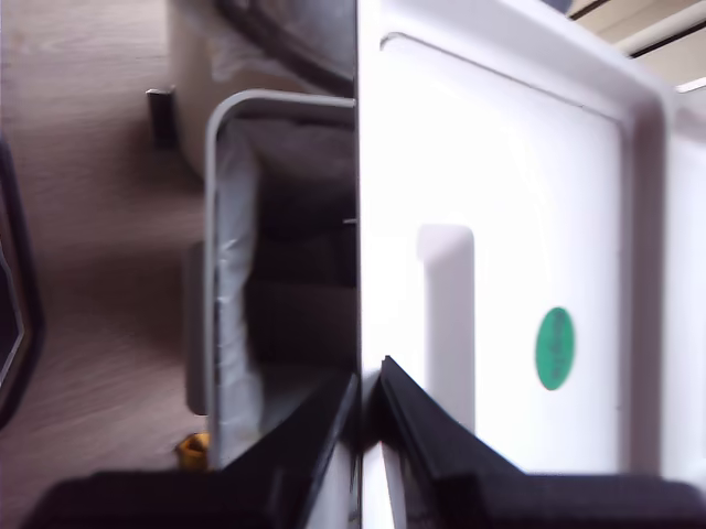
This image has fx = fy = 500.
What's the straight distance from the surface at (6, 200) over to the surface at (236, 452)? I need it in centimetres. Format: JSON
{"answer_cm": 72}
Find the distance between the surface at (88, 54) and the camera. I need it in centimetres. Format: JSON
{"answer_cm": 82}
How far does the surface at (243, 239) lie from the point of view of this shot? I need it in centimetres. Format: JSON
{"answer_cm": 26}
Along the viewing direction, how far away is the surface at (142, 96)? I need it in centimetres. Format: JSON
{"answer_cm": 85}
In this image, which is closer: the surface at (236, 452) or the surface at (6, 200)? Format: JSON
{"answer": "surface at (236, 452)"}
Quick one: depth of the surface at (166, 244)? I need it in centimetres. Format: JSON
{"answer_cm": 86}
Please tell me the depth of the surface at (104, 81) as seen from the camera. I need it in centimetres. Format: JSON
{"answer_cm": 83}
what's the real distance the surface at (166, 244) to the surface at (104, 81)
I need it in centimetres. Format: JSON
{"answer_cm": 28}
